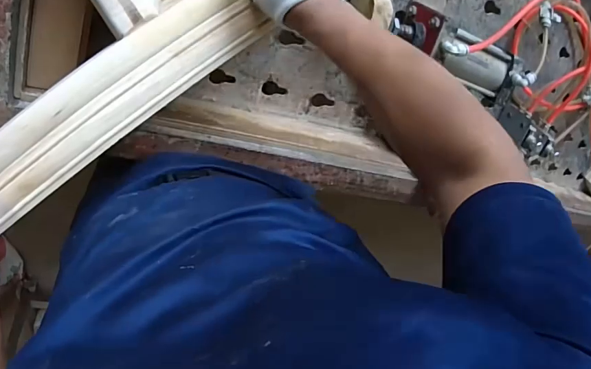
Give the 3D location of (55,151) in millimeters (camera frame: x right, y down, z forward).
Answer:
(-256, -33, 404)

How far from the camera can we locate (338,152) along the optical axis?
67.4 cm

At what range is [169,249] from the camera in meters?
0.29

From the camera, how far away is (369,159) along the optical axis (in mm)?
690

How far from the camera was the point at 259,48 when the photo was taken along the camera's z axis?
629 mm

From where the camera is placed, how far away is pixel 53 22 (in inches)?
18.07

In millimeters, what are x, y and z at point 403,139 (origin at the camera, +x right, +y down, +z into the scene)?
(97, -38, 367)

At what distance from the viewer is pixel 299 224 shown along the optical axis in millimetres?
365

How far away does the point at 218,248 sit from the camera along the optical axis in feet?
0.99

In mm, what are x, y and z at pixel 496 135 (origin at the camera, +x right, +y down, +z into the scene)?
(160, -35, 307)

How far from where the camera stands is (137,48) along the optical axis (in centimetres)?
42.3

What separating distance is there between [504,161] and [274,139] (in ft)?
1.24

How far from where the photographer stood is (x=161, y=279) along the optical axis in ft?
0.88
